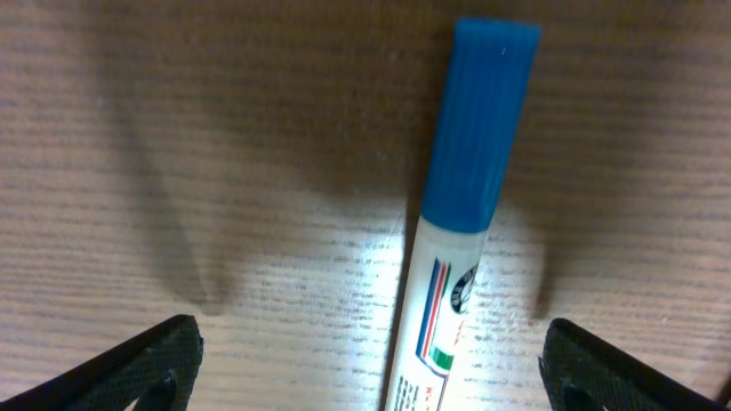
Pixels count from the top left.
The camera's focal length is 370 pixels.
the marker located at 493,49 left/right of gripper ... right
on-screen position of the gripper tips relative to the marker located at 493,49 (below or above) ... below
